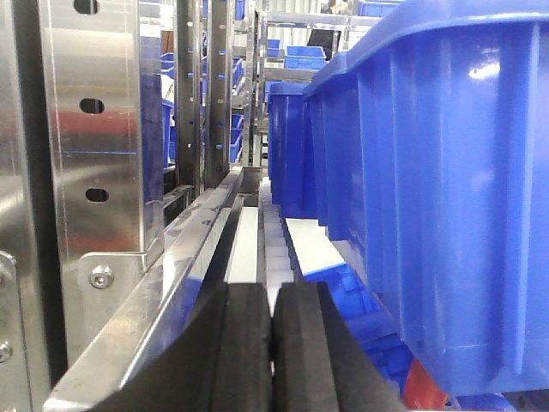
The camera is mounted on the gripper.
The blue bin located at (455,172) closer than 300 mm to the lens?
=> yes
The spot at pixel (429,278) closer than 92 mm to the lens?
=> no
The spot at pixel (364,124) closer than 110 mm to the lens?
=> no
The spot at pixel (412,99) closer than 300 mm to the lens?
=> yes
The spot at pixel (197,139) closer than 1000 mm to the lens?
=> yes
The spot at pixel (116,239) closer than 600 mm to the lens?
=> yes
